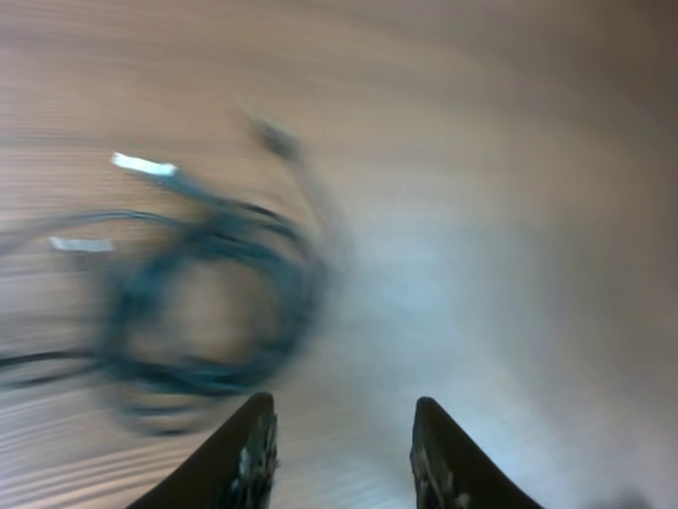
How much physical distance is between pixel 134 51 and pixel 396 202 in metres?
0.202

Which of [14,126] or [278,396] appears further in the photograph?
[278,396]

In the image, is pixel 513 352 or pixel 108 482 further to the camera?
pixel 513 352

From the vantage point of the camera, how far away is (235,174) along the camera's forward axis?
29.6cm

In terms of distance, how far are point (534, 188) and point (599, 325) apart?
0.177 m

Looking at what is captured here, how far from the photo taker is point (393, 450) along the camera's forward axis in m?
0.354

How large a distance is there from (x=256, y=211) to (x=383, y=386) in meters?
0.164

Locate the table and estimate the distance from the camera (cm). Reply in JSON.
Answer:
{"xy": [547, 255], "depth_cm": 44.8}

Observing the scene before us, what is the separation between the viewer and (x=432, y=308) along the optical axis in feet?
1.229

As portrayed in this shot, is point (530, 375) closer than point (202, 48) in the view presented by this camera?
No

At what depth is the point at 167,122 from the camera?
277 millimetres

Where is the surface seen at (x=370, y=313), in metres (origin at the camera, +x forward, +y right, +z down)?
(0.345, 0.024, 0.044)

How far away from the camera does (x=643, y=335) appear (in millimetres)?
534

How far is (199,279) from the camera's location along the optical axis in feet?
0.933

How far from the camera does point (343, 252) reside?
33.5cm

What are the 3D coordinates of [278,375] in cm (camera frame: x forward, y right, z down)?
(30.9, -4.0, 8.1)

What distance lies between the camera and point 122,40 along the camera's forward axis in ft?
0.869

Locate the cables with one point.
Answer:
(202, 306)

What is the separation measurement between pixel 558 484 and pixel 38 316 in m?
0.476
